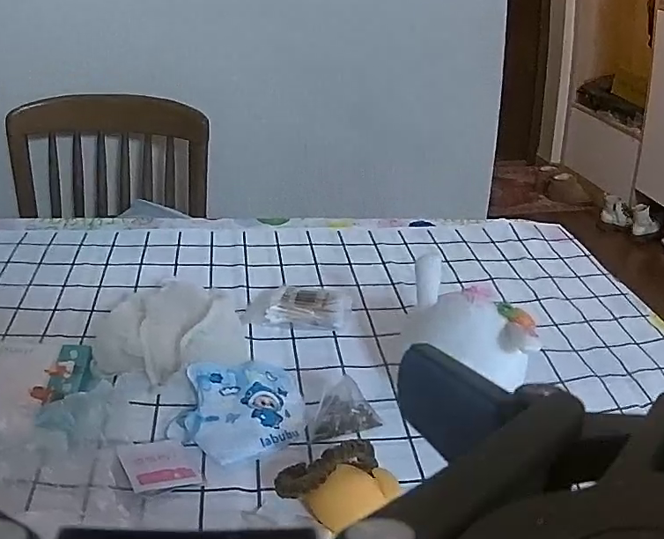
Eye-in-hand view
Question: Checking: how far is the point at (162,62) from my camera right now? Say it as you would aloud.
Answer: One hundred thirty-four centimetres.

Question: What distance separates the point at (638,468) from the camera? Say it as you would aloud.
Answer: Seven centimetres.

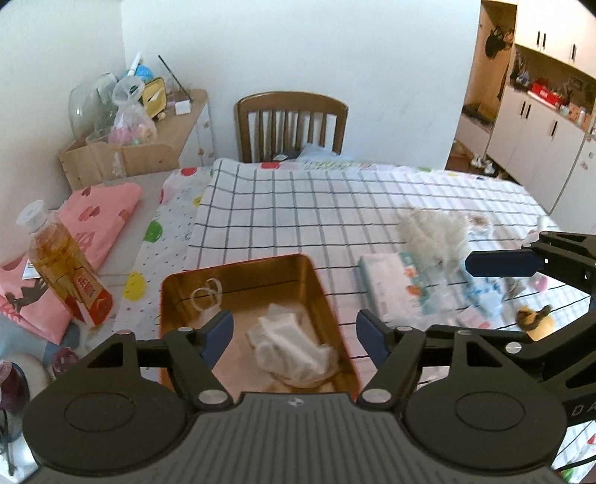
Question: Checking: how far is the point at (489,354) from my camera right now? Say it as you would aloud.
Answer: Seven centimetres.

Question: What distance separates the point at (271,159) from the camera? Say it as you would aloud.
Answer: One hundred nineteen centimetres.

